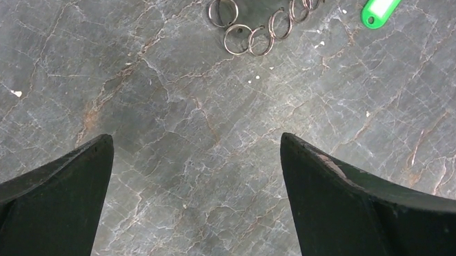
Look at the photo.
Operator: sideways move needed to align with the green key? Answer in a sentence.
Robot: Centering the tool tip on the green key calls for a sideways translation of 0.154 meters to the right.
Operator: What's the along-axis gap between the gripper tips and the green key? Answer in a sentence.
Robot: Along the gripper's pointing direction, the green key lies ahead of the fingertips by 0.136 meters.
